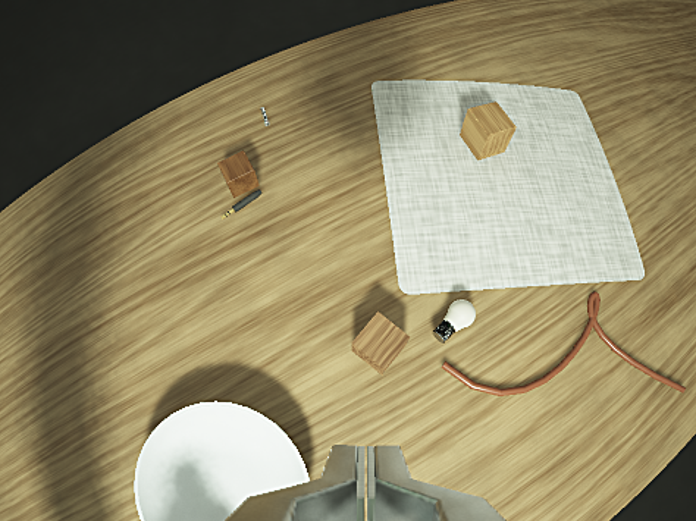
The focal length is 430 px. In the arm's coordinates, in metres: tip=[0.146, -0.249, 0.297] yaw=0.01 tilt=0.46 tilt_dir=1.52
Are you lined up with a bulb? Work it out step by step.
Bulb: at (455, 320)
Where the gripper would land: (357, 449)
Offset right in the picture ≈ 0.077 m
Offset up in the picture ≈ 0.100 m
Picture right, in the arm's axes = (cos(yaw), sin(yaw)) = (cos(0.01), sin(0.01)) = (1.000, 0.010)
Picture up, in the arm's axes = (-sin(yaw), cos(yaw)) = (-0.010, 1.000)
Move = offset right * picture right + offset up * picture up = 0.077 * (1.000, 0.010) + 0.100 * (-0.010, 1.000) = (0.076, 0.101) m
New position = tip + move = (0.146, -0.249) + (0.076, 0.101) = (0.222, -0.148) m
Length of the move = sqrt(0.076^2 + 0.101^2) = 0.126 m
Lined up (within 0.02 m)? 0.126 >= 0.02, so no
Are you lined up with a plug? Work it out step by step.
Plug: at (243, 203)
Where the gripper would land: (357, 449)
Offset right in the picture ≈ -0.108 m
Offset up in the picture ≈ 0.214 m
Picture right, in the arm's axes = (cos(yaw), sin(yaw)) = (cos(0.01), sin(0.01)) = (1.000, 0.010)
Picture up, in the arm's axes = (-sin(yaw), cos(yaw)) = (-0.010, 1.000)
Move = offset right * picture right + offset up * picture up = -0.108 * (1.000, 0.010) + 0.214 * (-0.010, 1.000) = (-0.110, 0.213) m
New position = tip + move = (0.146, -0.249) + (-0.110, 0.213) = (0.036, -0.036) m
Length of the move = sqrt((-0.110)^2 + 0.213^2) = 0.240 m
Lined up (within 0.02 m)? 0.240 >= 0.02, so no
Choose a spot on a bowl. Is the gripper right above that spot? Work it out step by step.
Bowl: at (209, 470)
Where the gripper would land: (357, 449)
Offset right in the picture ≈ -0.119 m
Offset up in the picture ≈ -0.022 m
Picture right, in the arm's axes = (cos(yaw), sin(yaw)) = (cos(0.01), sin(0.01)) = (1.000, 0.010)
Picture up, in the arm's axes = (-sin(yaw), cos(yaw)) = (-0.010, 1.000)
Move = offset right * picture right + offset up * picture up = -0.119 * (1.000, 0.010) + (-0.022) * (-0.010, 1.000) = (-0.119, -0.023) m
New position = tip + move = (0.146, -0.249) + (-0.119, -0.023) = (0.027, -0.272) m
Length of the move = sqrt((-0.119)^2 + (-0.023)^2) = 0.121 m
Lined up (within 0.02 m)? 0.121 >= 0.02, so no
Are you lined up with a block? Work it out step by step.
Block: at (379, 342)
Where the gripper would land: (357, 449)
Offset right in the picture ≈ 0.015 m
Offset up in the picture ≈ 0.080 m
Picture right, in the arm's axes = (cos(yaw), sin(yaw)) = (cos(0.01), sin(0.01)) = (1.000, 0.010)
Picture up, in the arm's axes = (-sin(yaw), cos(yaw)) = (-0.010, 1.000)
Move = offset right * picture right + offset up * picture up = 0.015 * (1.000, 0.010) + 0.080 * (-0.010, 1.000) = (0.014, 0.080) m
New position = tip + move = (0.146, -0.249) + (0.014, 0.080) = (0.160, -0.169) m
Length of the move = sqrt(0.014^2 + 0.080^2) = 0.081 m
Lined up (within 0.02 m)? 0.081 >= 0.02, so no
